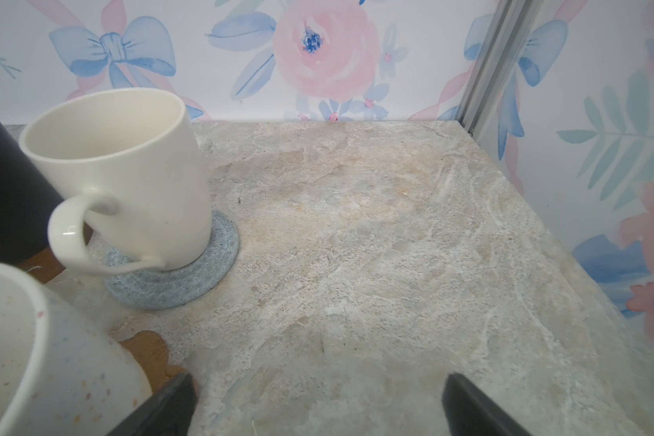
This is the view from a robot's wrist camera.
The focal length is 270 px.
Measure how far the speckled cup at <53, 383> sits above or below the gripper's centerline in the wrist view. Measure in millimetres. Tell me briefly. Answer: 16 mm up.
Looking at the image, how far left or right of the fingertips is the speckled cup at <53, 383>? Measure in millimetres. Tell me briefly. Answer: 77 mm to the left or so.
